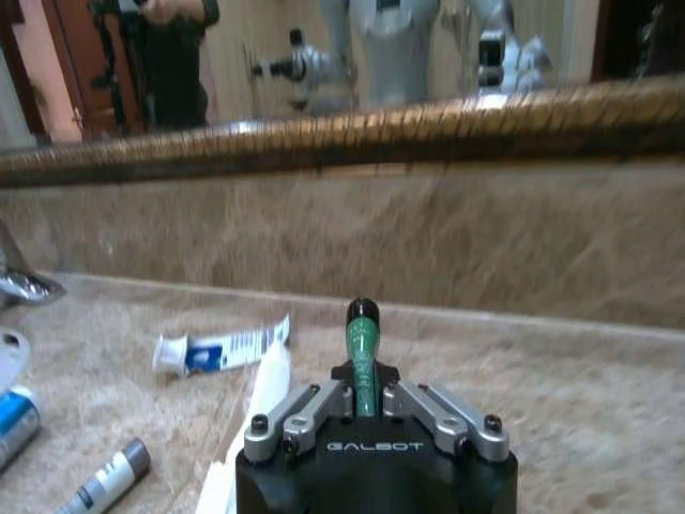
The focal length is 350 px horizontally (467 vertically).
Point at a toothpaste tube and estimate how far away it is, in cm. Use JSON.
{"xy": [184, 356], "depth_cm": 37.8}
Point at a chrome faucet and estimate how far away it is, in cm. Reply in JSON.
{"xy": [23, 286], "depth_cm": 57.3}
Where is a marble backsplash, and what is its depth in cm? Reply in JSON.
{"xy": [546, 240], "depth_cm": 34.9}
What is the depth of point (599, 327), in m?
0.353
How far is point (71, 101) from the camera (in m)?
2.213
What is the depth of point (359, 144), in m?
0.379
